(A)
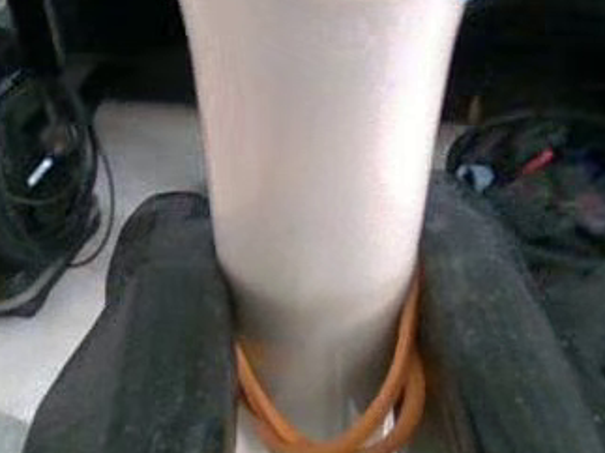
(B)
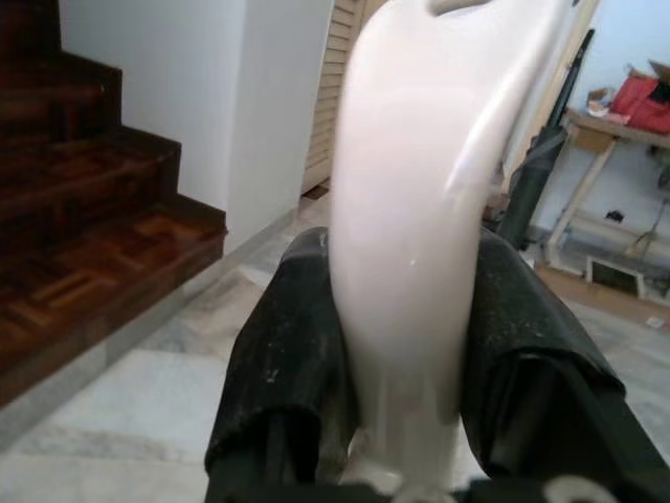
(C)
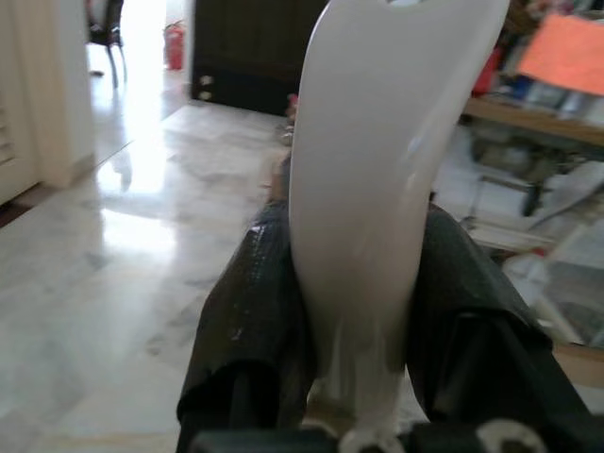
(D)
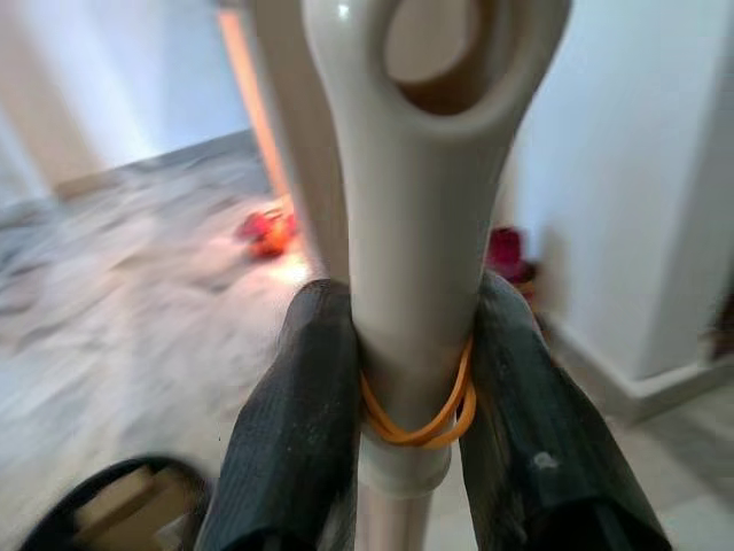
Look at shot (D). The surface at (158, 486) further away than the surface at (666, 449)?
no
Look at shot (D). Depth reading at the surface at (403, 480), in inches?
4
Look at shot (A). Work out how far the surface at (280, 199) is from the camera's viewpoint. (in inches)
3
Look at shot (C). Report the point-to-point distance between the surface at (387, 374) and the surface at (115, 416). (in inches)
37
